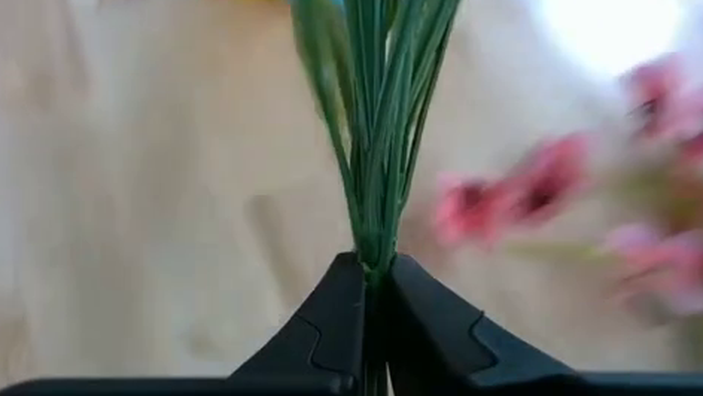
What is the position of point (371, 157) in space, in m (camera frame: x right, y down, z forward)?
(0.004, -0.008, 0.097)

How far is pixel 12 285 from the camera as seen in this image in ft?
0.59

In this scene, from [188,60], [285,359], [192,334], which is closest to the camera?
[285,359]

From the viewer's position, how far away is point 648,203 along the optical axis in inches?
8.53

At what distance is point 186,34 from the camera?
242mm

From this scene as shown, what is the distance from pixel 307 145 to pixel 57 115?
11.5cm

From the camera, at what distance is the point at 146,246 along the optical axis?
0.19 metres

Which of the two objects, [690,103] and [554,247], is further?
[690,103]

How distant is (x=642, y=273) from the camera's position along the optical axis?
201 mm

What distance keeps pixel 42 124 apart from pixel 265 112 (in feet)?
0.33

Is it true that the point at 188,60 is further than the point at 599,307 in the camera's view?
Yes

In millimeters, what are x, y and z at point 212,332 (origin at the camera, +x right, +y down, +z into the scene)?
(-52, 50, 178)

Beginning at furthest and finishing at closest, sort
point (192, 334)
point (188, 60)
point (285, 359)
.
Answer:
point (188, 60) > point (192, 334) > point (285, 359)

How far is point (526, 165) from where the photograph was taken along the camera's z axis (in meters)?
0.22

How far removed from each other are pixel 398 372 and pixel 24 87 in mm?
225

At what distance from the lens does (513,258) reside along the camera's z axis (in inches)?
7.88

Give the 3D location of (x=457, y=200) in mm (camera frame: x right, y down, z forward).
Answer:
(44, 1, 204)

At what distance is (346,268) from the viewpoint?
96mm

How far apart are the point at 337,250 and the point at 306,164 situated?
0.140ft

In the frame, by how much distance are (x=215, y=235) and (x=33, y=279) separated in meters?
0.07

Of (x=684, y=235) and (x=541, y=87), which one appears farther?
(x=541, y=87)

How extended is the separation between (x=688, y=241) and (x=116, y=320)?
0.772 ft

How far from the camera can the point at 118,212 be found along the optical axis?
0.643 feet
